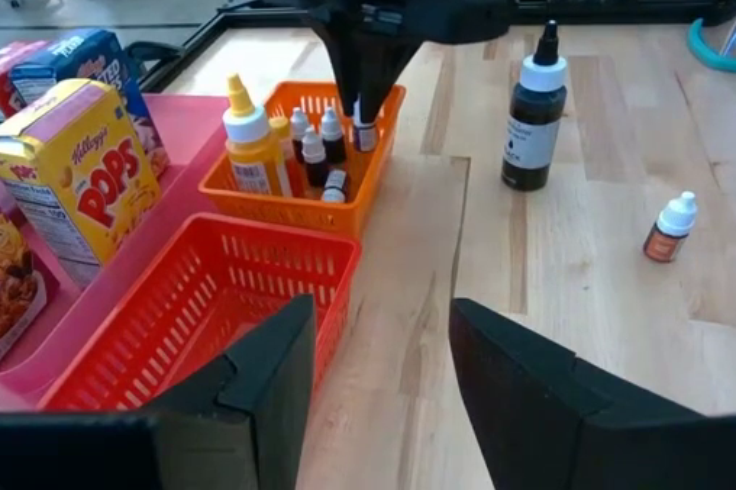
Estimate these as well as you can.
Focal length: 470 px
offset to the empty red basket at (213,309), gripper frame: 9 centimetres left, 10 centimetres down and 17 centimetres forward
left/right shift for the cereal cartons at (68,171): 16 centimetres left
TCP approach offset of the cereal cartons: 16 centimetres
